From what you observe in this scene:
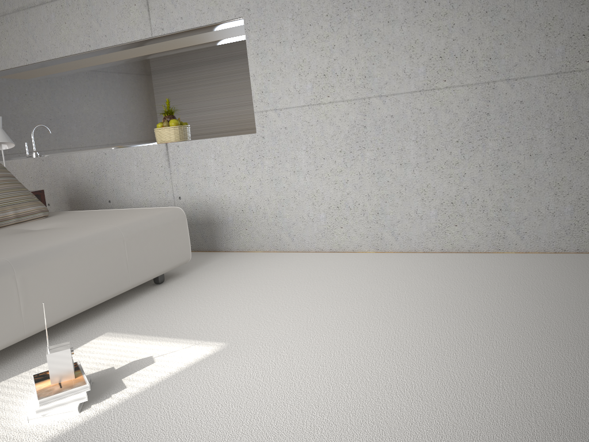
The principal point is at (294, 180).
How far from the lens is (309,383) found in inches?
80.1

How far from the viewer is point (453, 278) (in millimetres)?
3120

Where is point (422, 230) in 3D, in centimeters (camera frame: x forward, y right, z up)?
(378, 95, -37)

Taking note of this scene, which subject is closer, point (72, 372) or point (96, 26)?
point (72, 372)

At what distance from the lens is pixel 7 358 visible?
8.65 ft

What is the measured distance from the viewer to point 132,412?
196 cm

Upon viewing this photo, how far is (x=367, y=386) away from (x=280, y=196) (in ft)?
7.85

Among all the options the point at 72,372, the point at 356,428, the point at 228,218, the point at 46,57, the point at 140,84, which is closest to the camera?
the point at 356,428

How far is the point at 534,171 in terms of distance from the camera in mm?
3418

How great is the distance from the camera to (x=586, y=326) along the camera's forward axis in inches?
89.8

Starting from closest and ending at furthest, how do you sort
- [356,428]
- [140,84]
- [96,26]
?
1. [356,428]
2. [96,26]
3. [140,84]

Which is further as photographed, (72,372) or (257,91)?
(257,91)

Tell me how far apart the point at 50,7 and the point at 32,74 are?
1171mm

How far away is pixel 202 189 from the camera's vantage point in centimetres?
454

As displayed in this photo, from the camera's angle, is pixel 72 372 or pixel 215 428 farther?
pixel 72 372

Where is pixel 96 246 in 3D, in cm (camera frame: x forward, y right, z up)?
(307, -120, -40)

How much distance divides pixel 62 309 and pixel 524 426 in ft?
7.73

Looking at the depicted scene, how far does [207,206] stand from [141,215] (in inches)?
37.8

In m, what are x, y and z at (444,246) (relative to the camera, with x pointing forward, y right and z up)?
(3.73, 1.10, -0.49)

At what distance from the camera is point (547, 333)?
2.25 meters

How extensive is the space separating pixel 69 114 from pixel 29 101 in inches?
27.6

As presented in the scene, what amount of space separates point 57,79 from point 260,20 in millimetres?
4886

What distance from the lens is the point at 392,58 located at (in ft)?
12.1
